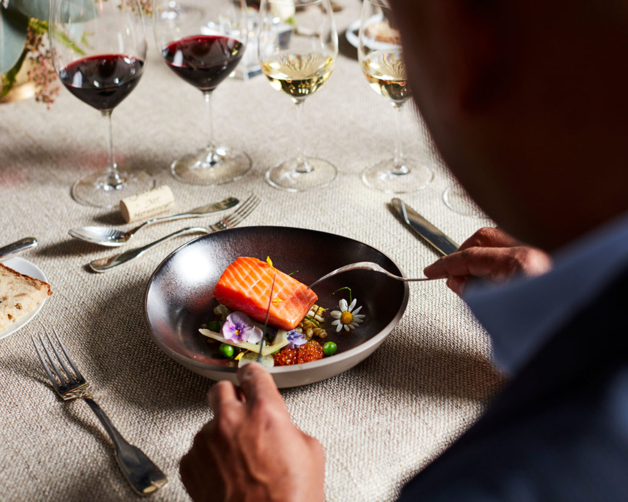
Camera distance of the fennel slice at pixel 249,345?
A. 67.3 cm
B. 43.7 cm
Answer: A.
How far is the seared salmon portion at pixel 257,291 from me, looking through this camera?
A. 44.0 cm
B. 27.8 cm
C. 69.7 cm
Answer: C.
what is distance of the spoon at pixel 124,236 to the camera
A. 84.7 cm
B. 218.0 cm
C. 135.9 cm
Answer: A.
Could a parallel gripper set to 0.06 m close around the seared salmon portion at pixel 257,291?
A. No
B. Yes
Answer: B.
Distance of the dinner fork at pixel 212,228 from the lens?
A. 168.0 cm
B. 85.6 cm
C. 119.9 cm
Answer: B.
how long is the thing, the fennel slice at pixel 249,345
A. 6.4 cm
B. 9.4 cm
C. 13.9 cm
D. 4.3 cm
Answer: A.
